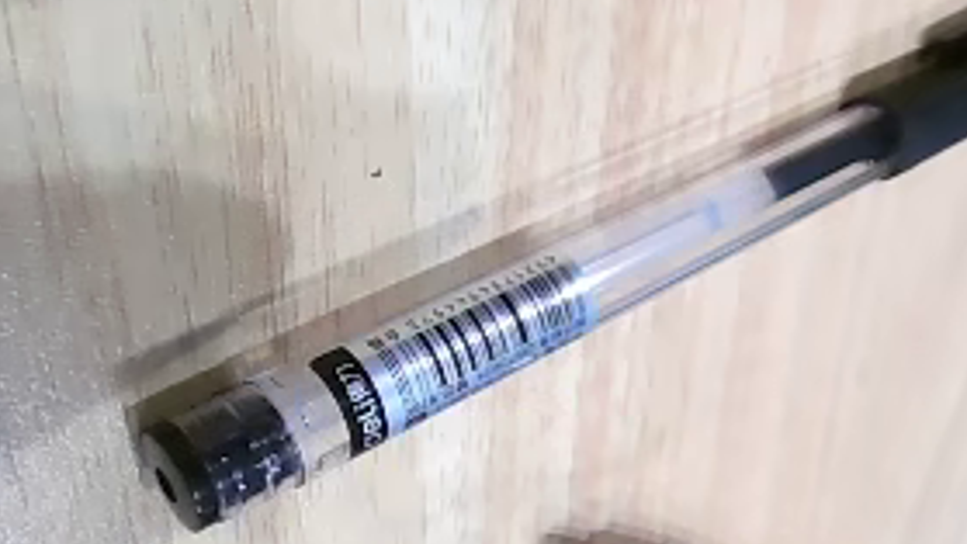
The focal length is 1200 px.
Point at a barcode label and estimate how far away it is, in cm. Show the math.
Position in the image: (469, 337)
Edge pixels: (437, 302), (479, 386)
Size in pixels = sqrt((479 - 437)^2 + (386 - 302)^2) = 94 px
Real size: about 1.2 cm
Distance = focal length * real size / size in pixels = 1200 * 1.2 / 94 = 15.3 cm
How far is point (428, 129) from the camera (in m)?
0.15
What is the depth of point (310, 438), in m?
0.14
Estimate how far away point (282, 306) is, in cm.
14.7
